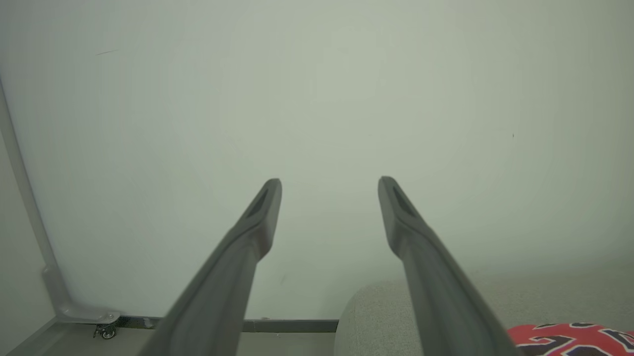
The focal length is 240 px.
1. Would point (540, 22) be farther from the viewpoint than point (152, 160)? (yes/no)
No
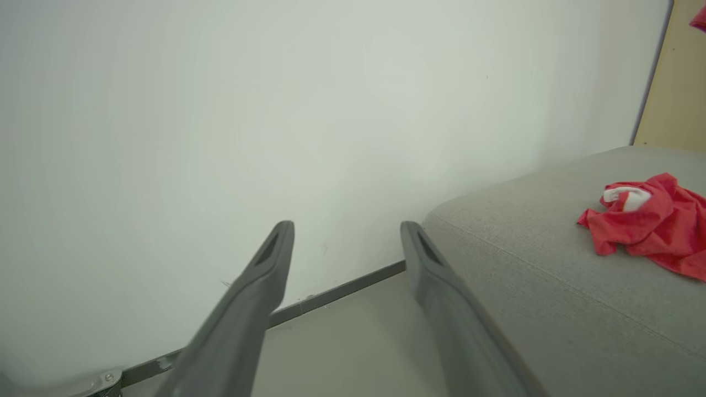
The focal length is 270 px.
2. Would point (198, 121) be farther from the viewpoint than point (411, 160)? (yes/no)
No
